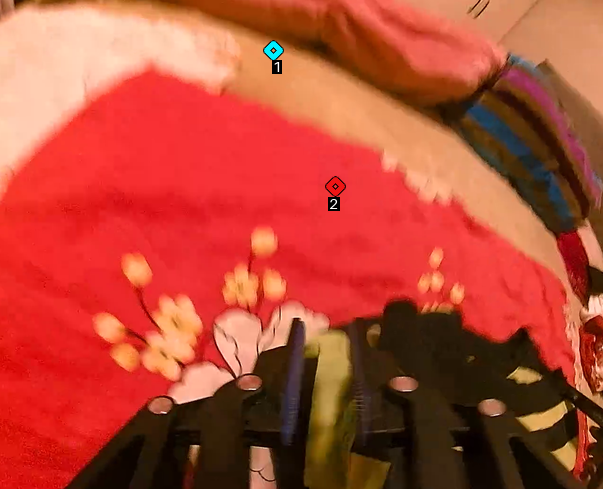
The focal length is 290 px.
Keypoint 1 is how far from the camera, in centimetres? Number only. 45.8
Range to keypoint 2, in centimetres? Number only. 26.5
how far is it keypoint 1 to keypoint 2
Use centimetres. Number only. 37.8
